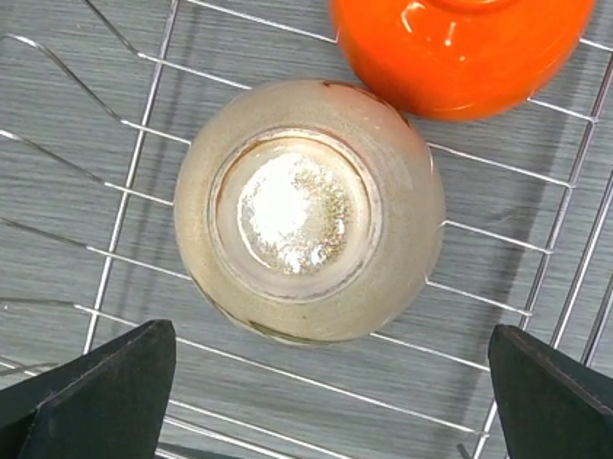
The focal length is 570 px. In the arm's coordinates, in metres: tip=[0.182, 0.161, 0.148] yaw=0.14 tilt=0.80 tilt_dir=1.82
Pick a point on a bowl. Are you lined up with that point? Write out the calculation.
Bowl: at (310, 209)
Going straight down, the gripper lands at: (348, 307)
Error right in the picture ~ -0.012 m
Error up in the picture ~ 0.034 m
Picture right, in the arm's axes = (cos(yaw), sin(yaw)) = (cos(0.14), sin(0.14)) = (0.990, 0.140)
Picture up, in the arm's axes = (-sin(yaw), cos(yaw)) = (-0.140, 0.990)
Move = error right * picture right + error up * picture up = -0.012 * (0.990, 0.140) + 0.034 * (-0.140, 0.990) = (-0.017, 0.032) m
New position = tip + move = (0.182, 0.161) + (-0.017, 0.032) = (0.165, 0.193) m
Distance to move = sqrt((-0.017)**2 + 0.032**2) = 0.036 m
Lined up (within 0.02 m)? 0.036 >= 0.02, so no
